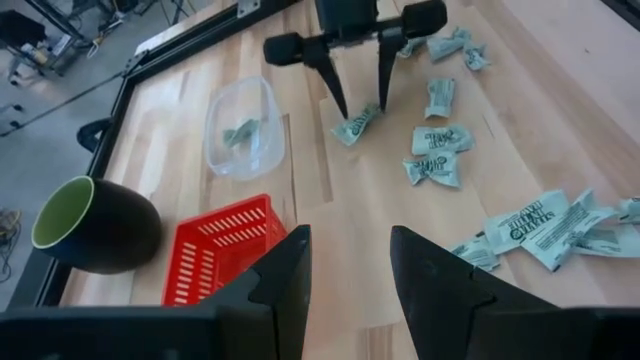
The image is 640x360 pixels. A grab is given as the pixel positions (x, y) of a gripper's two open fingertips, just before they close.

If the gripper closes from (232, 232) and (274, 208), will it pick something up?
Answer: No

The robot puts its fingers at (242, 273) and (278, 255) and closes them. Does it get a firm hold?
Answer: No

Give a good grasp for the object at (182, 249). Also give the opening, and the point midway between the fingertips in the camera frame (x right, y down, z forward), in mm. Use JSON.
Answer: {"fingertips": [[263, 242], [302, 223]], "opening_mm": 43, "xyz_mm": [-38, 47, 310]}

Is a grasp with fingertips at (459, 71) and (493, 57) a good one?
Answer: Yes

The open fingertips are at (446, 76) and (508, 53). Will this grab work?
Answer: Yes

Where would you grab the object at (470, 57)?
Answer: [[453, 74], [497, 52]]

